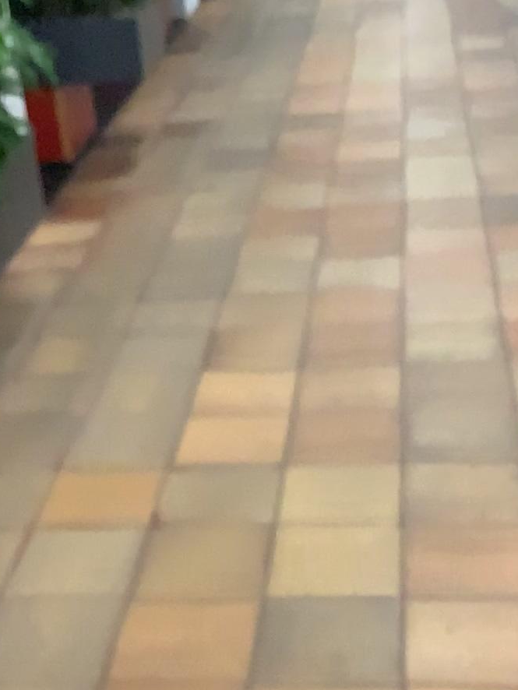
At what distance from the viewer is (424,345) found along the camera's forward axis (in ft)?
10.6

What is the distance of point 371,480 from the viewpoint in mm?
2629

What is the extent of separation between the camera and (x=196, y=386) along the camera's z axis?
3.12 metres

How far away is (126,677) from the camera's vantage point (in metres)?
2.09

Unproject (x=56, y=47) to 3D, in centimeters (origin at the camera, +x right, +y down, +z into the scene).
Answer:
(-74, -107, 470)

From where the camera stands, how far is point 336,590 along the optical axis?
2273mm

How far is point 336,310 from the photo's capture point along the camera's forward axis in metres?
3.50

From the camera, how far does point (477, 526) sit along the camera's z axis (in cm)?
243

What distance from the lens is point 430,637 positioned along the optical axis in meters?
2.13

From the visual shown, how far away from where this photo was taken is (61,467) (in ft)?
9.13
